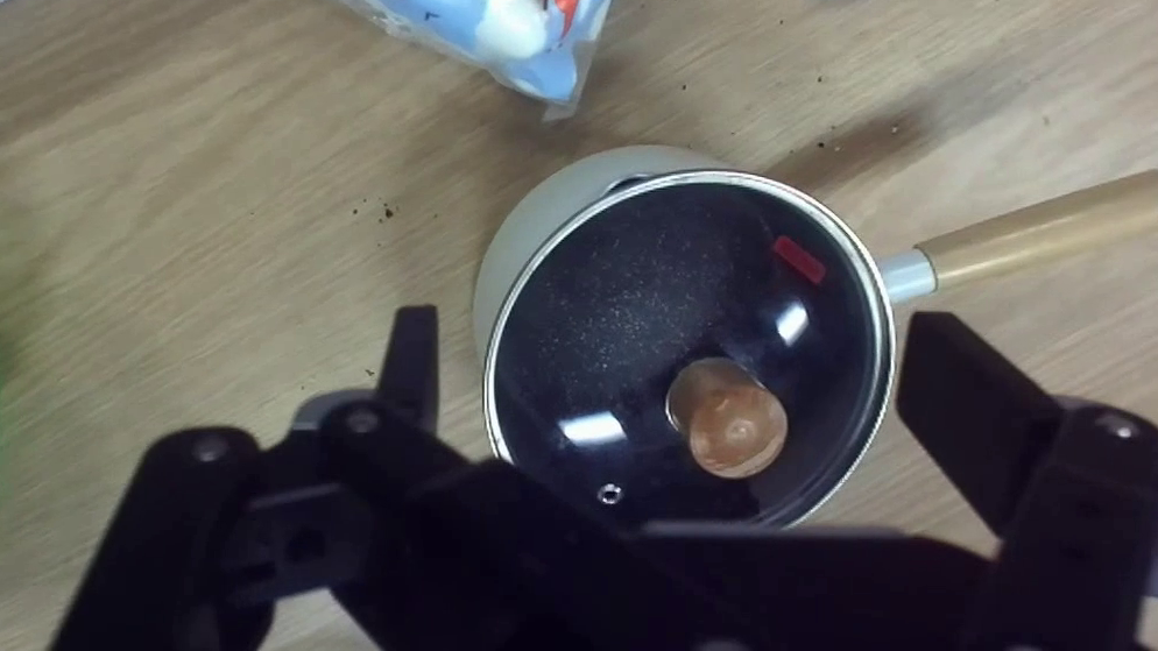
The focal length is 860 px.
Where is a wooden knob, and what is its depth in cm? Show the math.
Pixel: (735, 426)
Edges: (692, 363), (763, 470)
Size in the image = sqrt((763 - 692)**2 + (470 - 363)**2) = 128 px
Physical size ~ 4.3 cm
Depth = focal length * physical size / size in the image = 860 * 4.3 / 128 = 28.9 cm
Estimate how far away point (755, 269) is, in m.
0.33
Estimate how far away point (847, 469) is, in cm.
34.8
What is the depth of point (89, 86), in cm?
36.0
